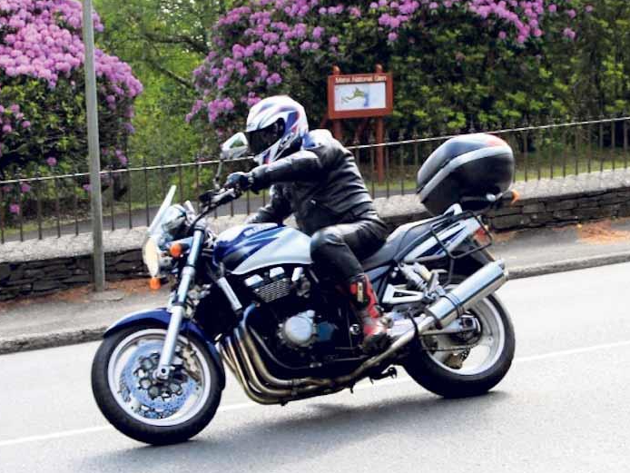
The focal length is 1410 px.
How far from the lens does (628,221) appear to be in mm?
14659

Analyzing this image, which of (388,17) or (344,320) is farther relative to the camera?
(388,17)

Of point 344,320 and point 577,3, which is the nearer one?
point 344,320

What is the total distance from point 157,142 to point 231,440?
22.6 m

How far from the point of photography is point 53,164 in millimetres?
20159

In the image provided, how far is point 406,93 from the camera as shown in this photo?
1978 centimetres

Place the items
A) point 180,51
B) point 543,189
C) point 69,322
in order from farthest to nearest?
point 180,51 > point 543,189 > point 69,322

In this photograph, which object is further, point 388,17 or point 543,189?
point 388,17

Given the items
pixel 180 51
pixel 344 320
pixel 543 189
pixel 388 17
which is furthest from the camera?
pixel 180 51

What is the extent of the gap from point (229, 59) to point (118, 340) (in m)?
13.8

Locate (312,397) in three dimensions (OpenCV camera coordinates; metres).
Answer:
(-0.01, 0.84, 7.35)

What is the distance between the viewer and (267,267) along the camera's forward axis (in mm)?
7015

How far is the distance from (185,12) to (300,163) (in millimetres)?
19658

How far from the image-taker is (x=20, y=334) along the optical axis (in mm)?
11044

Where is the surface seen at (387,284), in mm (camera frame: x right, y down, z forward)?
(379, 253, 7391)

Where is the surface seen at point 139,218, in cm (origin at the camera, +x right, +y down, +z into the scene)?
(-204, -21, 1634)

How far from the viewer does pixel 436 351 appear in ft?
24.7

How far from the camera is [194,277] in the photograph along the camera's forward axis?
6.93m

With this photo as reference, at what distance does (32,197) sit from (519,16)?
7275mm

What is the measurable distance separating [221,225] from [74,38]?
8971 millimetres

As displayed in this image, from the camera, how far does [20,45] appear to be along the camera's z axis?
20.5 m

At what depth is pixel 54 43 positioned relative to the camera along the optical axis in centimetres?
2077

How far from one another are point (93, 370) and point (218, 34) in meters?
14.6
